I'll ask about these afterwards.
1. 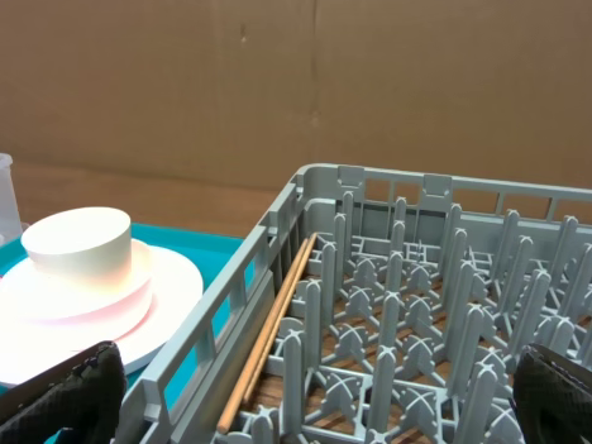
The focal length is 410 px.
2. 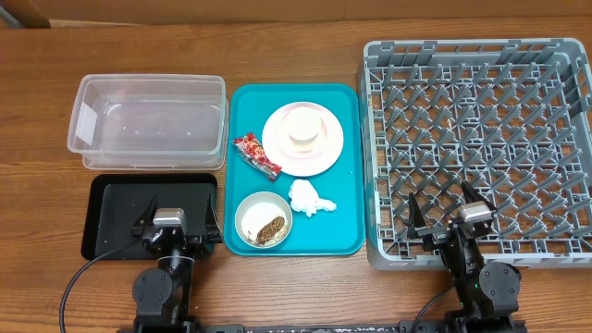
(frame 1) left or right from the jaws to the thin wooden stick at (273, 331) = left
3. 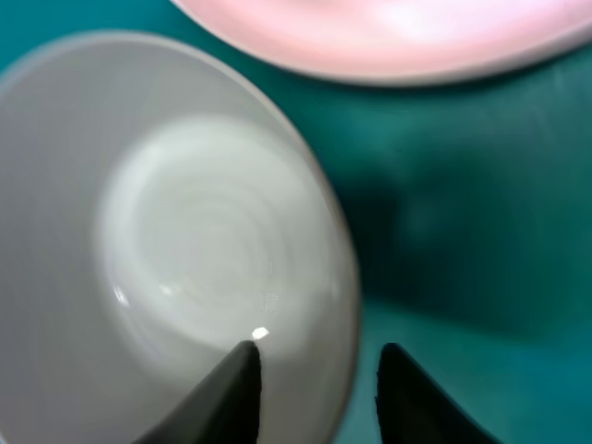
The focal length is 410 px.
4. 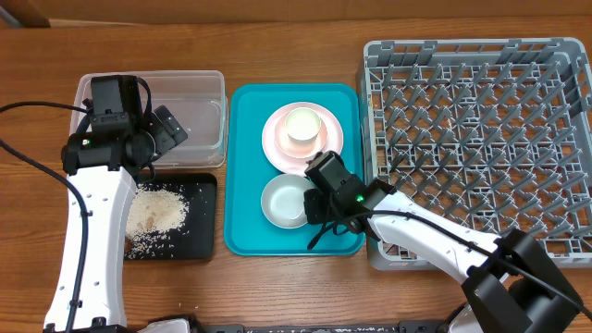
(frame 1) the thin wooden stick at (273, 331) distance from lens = 32 centimetres
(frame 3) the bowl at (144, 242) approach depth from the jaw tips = 5 centimetres
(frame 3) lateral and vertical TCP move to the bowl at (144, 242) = left: 6 centimetres, then up: 0 centimetres
